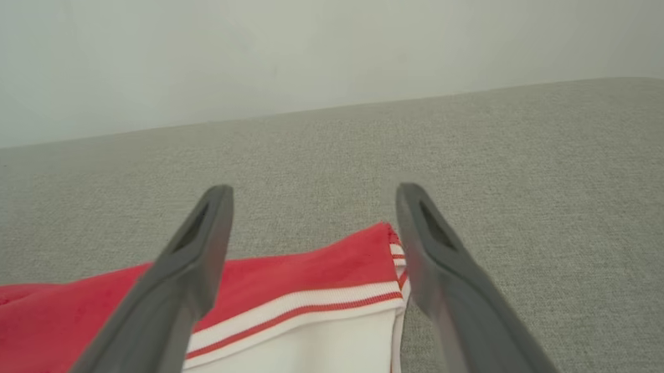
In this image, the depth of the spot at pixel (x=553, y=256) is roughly 0.211 m.
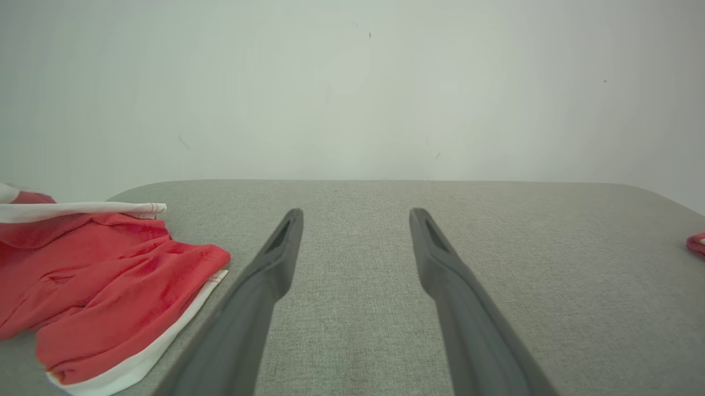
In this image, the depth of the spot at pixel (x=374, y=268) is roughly 0.253 m.
